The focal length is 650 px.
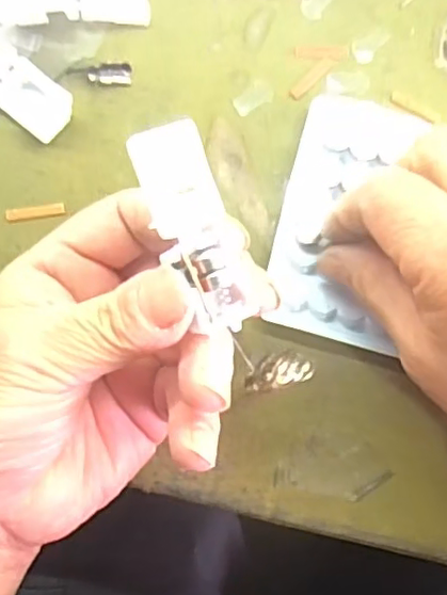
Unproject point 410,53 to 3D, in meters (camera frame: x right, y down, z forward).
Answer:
(0.078, -0.101, 0.287)

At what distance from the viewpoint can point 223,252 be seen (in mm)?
184

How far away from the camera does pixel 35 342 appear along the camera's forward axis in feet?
0.577

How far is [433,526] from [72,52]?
234 mm

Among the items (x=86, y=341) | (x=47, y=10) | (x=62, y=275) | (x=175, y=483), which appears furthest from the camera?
(x=47, y=10)

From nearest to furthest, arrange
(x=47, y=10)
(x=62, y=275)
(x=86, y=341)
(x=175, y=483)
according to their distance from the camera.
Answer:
(x=86, y=341) < (x=62, y=275) < (x=175, y=483) < (x=47, y=10)

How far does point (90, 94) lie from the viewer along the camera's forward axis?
0.866ft

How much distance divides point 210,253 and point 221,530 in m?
0.238

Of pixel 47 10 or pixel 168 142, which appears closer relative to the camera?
pixel 168 142

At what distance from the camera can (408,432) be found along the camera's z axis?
25.2cm

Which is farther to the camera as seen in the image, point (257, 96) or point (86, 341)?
point (257, 96)

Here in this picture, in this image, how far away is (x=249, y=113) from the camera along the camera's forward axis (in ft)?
0.891

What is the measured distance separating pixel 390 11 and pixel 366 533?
21.5 cm

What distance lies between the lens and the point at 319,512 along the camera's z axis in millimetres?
242

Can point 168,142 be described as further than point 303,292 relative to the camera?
No

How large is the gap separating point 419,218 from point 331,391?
8.7 cm

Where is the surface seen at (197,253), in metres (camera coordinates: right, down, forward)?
(-0.007, -0.012, 0.181)

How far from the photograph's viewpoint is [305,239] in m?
0.258

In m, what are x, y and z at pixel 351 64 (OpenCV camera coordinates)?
(0.053, -0.096, 0.282)

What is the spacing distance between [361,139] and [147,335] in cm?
13.8

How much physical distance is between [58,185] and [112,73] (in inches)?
1.99

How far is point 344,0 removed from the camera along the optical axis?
11.33 inches

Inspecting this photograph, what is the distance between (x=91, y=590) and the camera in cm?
31.9
